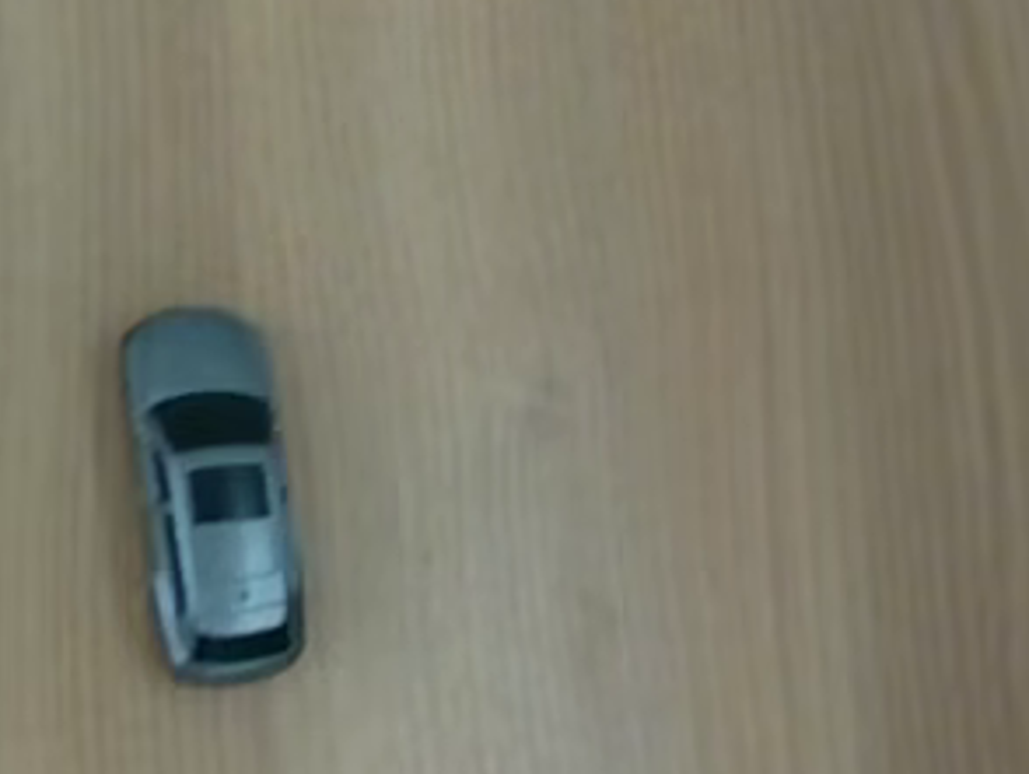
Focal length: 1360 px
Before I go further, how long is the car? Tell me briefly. That's around 6.7 cm.
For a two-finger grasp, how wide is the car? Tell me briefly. I'd say 2.4 cm.
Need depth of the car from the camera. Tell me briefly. Around 23.9 cm.
